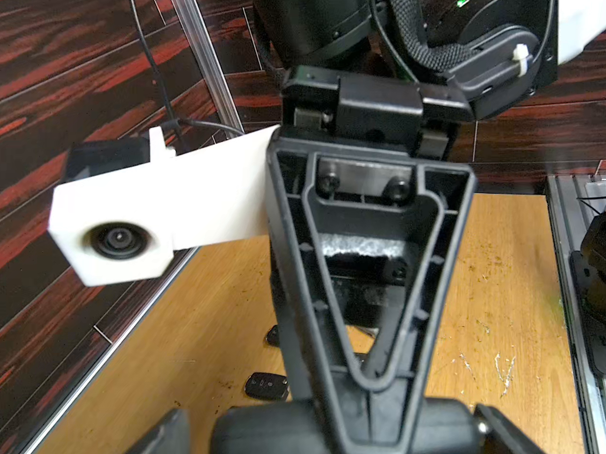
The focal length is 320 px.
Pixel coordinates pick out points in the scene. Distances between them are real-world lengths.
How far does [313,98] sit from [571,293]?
1.743 ft

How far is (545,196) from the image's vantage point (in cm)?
59.5

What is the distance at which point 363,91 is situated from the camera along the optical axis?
107 millimetres

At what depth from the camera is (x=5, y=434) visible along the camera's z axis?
50.0 centimetres

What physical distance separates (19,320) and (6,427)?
0.150 metres

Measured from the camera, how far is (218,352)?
0.540 meters

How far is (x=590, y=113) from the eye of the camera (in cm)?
53.5

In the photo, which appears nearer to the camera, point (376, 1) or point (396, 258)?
point (396, 258)

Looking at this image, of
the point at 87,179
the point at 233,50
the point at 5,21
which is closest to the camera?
the point at 87,179

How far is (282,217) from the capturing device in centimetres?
9.7

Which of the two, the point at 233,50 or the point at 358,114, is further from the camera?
the point at 233,50

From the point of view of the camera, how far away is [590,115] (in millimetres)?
537

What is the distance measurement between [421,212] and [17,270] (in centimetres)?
60.4

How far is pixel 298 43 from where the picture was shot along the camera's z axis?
0.148 m

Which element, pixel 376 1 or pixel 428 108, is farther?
pixel 376 1

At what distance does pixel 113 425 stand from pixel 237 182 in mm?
538

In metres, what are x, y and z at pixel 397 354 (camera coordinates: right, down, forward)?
(0.023, 0.029, 0.076)

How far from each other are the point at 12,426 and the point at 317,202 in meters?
0.662

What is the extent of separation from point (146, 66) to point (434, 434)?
2.456ft

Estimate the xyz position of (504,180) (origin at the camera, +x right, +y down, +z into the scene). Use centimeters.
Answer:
(42.7, -9.1, 65.9)

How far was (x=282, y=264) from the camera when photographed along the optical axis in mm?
99

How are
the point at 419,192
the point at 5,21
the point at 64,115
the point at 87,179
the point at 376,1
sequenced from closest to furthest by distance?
1. the point at 419,192
2. the point at 87,179
3. the point at 376,1
4. the point at 5,21
5. the point at 64,115

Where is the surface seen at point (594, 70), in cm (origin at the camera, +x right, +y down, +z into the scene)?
(47.4, -23.9, 50.0)
